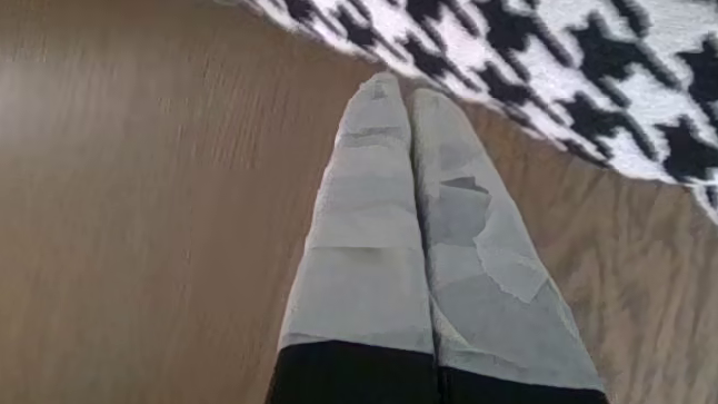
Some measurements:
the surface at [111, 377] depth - 19.9 in
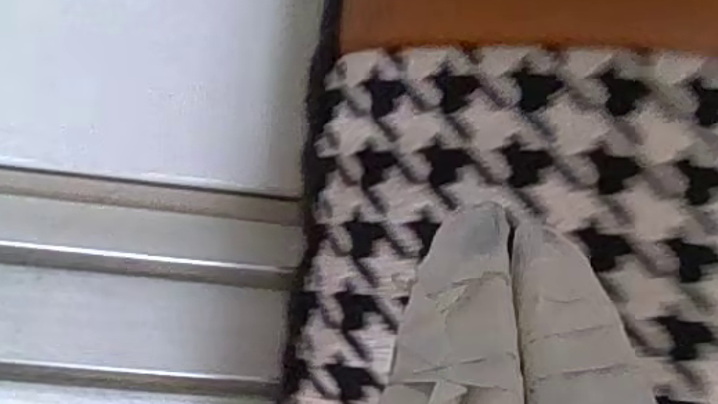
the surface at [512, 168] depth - 9.4 in
